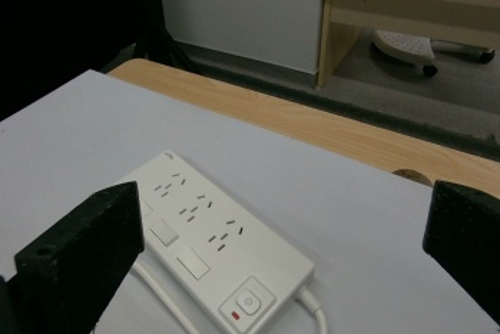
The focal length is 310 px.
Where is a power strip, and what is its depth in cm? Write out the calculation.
Pixel: (217, 251)
Edges: (173, 272), (238, 204)
Apparent span = sqrt((238 - 173)**2 + (272 - 204)**2) = 94 px
True span ~ 8.5 cm
Depth = focal length * true span / apparent span = 310 * 8.5 / 94 = 28.0 cm
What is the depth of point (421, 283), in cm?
26.4
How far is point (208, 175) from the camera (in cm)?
36.5
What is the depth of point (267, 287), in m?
0.245
